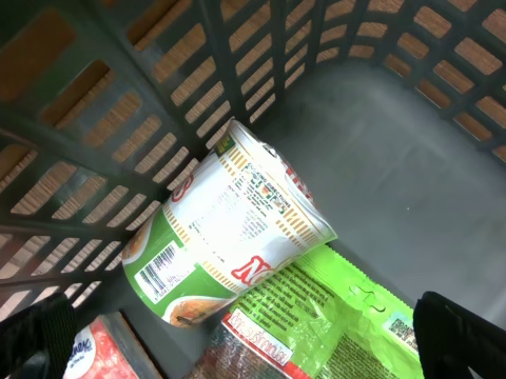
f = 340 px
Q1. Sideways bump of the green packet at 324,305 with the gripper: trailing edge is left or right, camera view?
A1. left

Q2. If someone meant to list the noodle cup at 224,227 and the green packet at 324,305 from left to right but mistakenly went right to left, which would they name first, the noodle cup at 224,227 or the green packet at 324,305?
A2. the green packet

